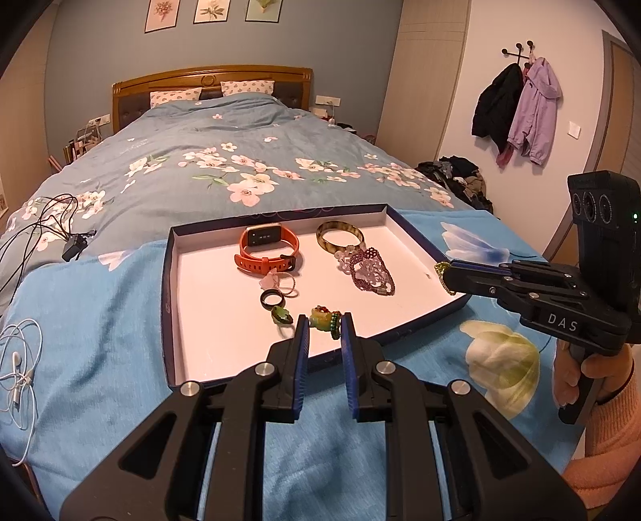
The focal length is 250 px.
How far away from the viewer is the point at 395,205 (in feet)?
2.042

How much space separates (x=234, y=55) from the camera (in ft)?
4.753

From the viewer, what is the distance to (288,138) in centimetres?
106.2

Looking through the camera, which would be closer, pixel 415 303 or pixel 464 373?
pixel 464 373

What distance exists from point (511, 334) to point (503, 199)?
5.204 ft

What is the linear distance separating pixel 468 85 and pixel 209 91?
80.19 inches

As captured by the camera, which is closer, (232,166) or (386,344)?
(386,344)

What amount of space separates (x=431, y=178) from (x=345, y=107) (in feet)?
4.065

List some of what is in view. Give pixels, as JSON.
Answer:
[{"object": "light blue blanket", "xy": [100, 341]}, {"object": "peach knit sleeve", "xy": [601, 437]}]

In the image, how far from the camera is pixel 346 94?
206.1 cm

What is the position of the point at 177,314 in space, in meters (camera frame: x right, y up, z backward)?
(-0.132, -0.050, -0.190)

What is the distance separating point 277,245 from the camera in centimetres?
28.8

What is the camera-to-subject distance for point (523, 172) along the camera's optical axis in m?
1.140

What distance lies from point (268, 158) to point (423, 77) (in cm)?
189.9

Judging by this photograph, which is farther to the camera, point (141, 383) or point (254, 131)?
point (254, 131)

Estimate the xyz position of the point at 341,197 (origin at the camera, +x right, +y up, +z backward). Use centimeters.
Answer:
(4.3, 14.4, -57.4)

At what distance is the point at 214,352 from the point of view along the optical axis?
174mm

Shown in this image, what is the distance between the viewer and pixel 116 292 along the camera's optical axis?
0.183 m
